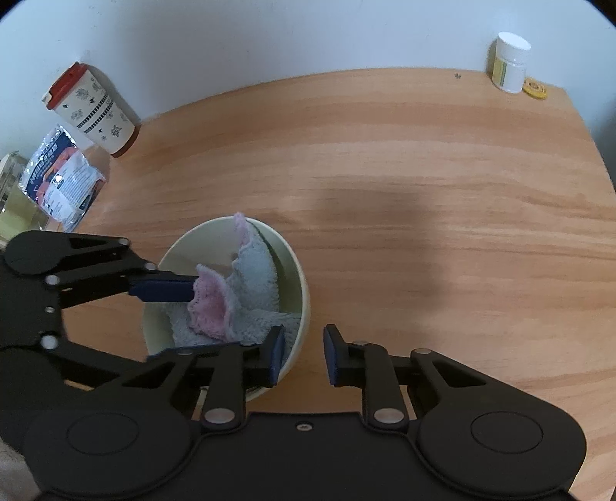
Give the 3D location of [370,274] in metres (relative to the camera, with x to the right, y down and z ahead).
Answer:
(0.047, 0.003, 0.209)

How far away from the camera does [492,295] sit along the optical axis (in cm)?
17.8

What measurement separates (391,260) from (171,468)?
0.20m

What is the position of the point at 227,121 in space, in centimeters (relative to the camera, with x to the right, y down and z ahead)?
(-10.0, -18.6, 31.7)

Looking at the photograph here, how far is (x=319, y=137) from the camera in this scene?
26.6 cm

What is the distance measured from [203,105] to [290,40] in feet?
0.53

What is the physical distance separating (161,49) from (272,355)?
1.325 ft

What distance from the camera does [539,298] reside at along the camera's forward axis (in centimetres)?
16.4

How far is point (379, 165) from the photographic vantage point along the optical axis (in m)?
0.24

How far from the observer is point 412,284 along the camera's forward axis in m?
0.20

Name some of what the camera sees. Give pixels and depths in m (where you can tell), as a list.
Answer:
- bowl [296,292]
- wooden table [423,192]: 0.217 m

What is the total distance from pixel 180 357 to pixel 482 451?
9.0cm

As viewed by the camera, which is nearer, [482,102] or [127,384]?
[127,384]

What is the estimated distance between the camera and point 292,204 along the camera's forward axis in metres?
0.25

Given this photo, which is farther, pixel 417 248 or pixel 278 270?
pixel 417 248

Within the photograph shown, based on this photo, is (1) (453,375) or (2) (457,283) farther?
(2) (457,283)

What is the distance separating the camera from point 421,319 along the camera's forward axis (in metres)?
0.19

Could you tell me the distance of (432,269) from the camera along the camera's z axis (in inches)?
7.75
